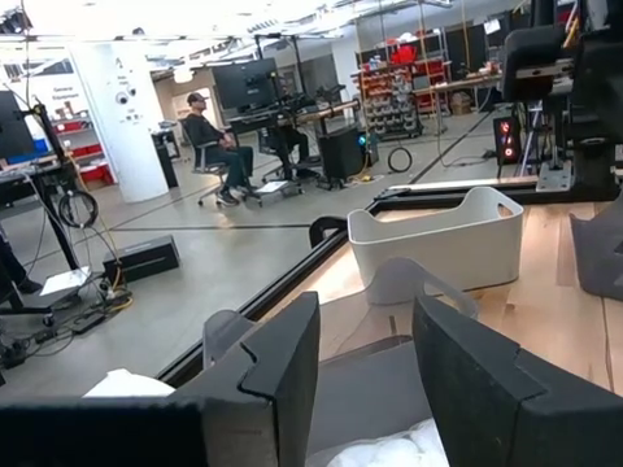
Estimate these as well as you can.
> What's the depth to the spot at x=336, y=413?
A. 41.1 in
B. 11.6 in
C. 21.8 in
B
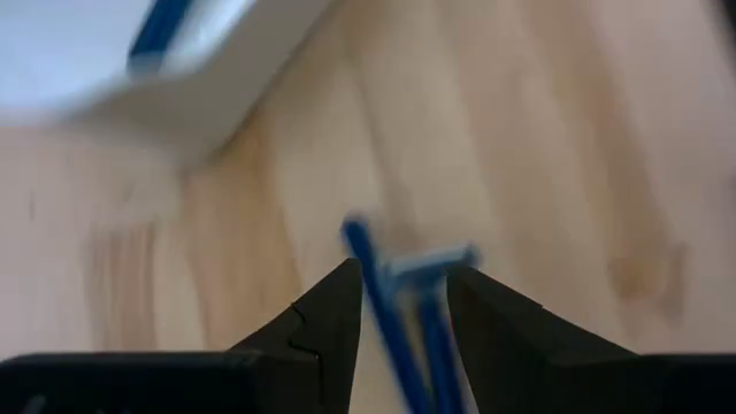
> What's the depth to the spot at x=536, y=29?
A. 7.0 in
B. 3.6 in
A
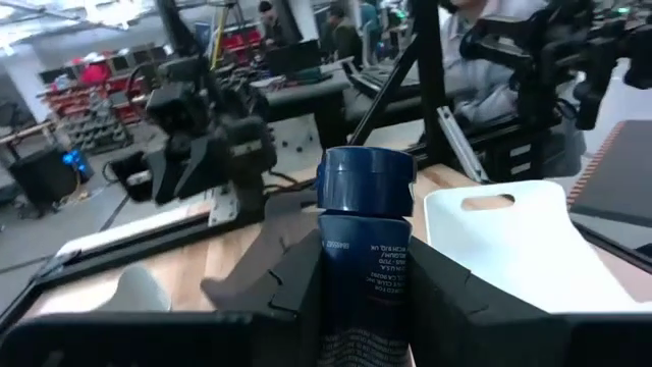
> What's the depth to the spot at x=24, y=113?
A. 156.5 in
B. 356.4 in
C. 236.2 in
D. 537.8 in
A
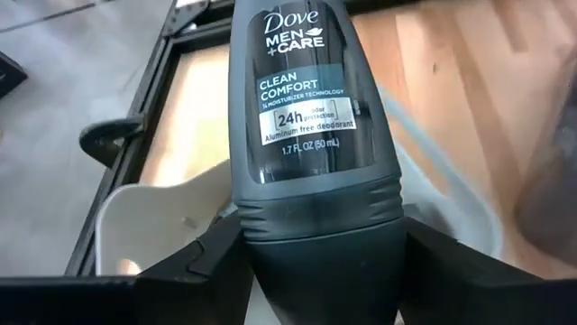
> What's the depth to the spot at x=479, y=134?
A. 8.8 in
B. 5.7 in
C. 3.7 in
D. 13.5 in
A
